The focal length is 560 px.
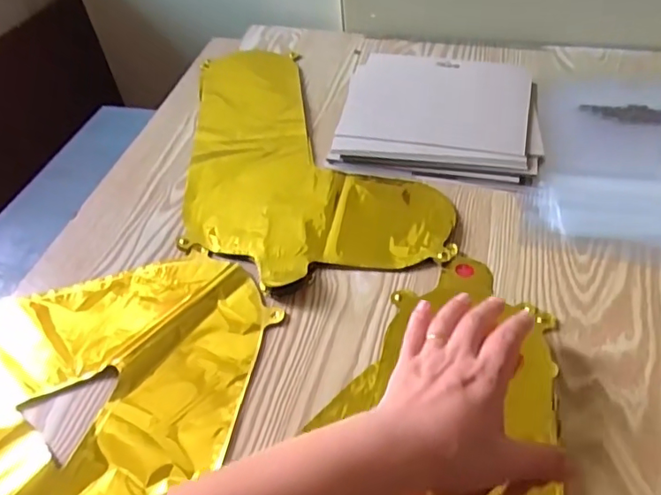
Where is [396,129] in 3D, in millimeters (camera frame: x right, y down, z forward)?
(71, -128, 603)

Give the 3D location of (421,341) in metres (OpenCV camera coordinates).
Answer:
(0.063, 0.066, 0.389)

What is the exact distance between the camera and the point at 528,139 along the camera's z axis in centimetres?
57.3

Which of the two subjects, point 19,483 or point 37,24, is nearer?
point 19,483

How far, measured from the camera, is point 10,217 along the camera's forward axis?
60.3cm

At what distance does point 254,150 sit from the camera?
607mm

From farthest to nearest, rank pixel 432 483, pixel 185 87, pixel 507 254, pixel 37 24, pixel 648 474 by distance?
pixel 37 24
pixel 185 87
pixel 507 254
pixel 648 474
pixel 432 483

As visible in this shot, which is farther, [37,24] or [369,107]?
[37,24]

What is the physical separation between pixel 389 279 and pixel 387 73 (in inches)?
12.44

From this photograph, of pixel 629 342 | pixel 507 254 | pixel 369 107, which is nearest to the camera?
pixel 629 342

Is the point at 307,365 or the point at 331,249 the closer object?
the point at 307,365

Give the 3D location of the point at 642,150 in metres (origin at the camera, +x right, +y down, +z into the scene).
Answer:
(0.313, -0.097, 0.557)

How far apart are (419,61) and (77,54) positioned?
748 mm

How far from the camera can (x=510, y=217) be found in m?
0.512

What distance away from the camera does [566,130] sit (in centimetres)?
58.6

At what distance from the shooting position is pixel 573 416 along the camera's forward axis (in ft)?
1.215

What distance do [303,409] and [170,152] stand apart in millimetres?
358

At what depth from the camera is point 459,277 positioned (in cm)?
46.4

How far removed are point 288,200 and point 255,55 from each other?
320mm

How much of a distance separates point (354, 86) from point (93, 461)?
48.7cm

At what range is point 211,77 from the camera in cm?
73.2

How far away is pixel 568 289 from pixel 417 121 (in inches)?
9.94

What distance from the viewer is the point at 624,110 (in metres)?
0.603
